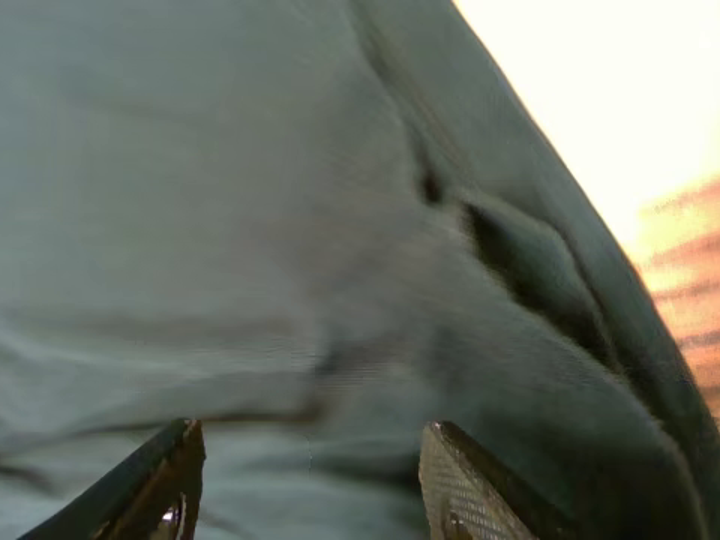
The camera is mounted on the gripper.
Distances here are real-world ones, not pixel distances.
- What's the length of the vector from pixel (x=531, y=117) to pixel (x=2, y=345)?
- About 0.256 metres.
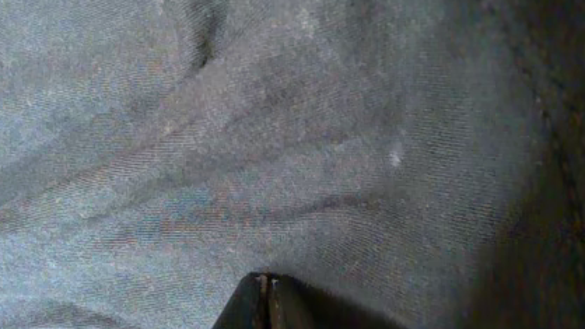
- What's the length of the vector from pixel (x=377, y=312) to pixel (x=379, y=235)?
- About 0.015 metres.
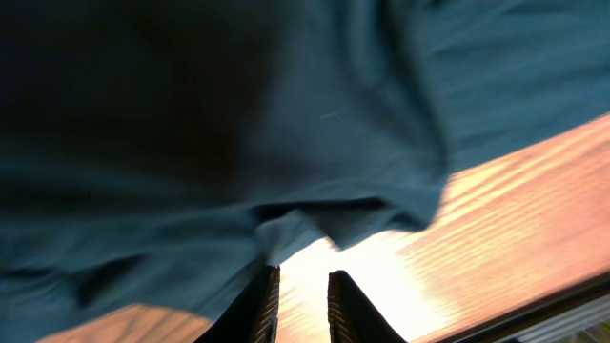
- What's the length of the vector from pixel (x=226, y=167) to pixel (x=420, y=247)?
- About 0.147 metres.
